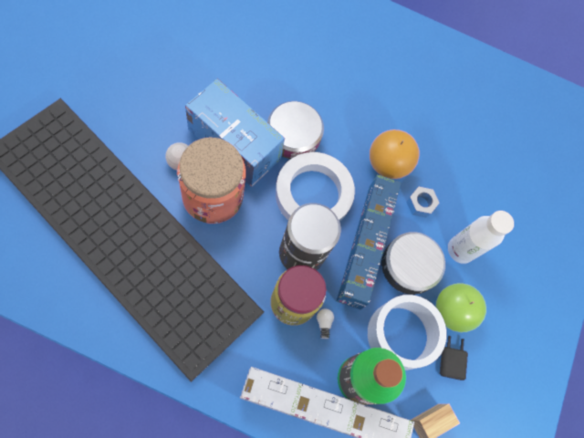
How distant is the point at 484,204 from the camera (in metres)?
0.847

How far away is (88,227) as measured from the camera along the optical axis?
745 mm

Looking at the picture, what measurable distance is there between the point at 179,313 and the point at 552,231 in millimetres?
572

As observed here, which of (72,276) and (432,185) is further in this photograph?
(432,185)

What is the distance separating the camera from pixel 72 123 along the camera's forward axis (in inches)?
31.18

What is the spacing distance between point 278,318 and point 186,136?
0.306 meters

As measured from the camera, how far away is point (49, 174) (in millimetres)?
763

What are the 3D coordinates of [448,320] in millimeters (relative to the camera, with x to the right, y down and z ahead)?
(209, 136, 736)

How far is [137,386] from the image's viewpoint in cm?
154.1

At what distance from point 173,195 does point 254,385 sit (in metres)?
0.292

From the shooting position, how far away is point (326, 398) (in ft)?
2.239

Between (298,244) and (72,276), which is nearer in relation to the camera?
(298,244)

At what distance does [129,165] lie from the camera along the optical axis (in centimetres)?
79.9

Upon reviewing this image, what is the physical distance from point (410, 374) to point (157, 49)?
619 millimetres

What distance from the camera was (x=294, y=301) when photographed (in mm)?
664

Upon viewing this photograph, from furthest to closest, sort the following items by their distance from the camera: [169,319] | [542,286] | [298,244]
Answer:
[542,286] → [169,319] → [298,244]

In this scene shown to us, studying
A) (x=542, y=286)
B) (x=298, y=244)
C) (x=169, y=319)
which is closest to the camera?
(x=298, y=244)

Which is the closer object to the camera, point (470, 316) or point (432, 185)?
point (470, 316)

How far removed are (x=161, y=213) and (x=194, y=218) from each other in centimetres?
4.7

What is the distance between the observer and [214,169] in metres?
0.697

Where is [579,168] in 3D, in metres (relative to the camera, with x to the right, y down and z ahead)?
(0.465, -0.082, 0.889)

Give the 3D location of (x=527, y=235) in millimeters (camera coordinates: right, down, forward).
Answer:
(360, 26, 838)

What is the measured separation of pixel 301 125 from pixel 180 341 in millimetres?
352
